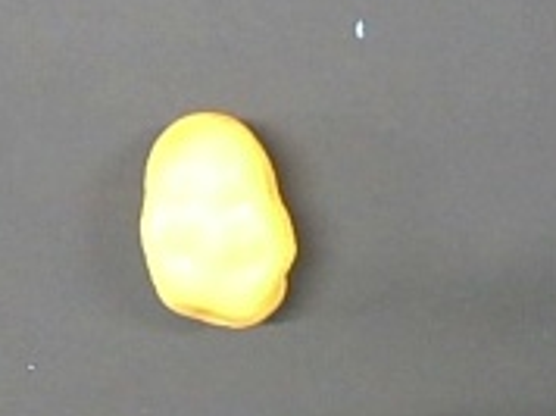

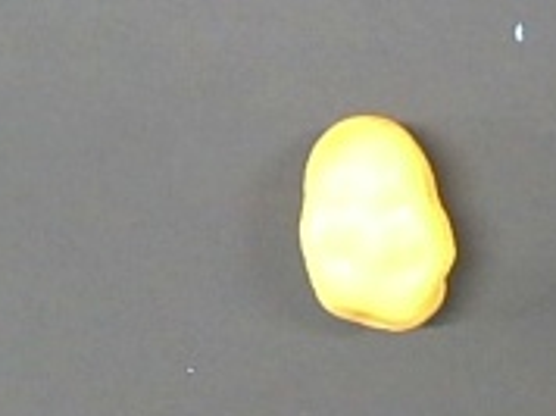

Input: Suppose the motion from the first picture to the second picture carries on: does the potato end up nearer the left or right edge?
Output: right
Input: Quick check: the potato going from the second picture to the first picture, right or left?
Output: left
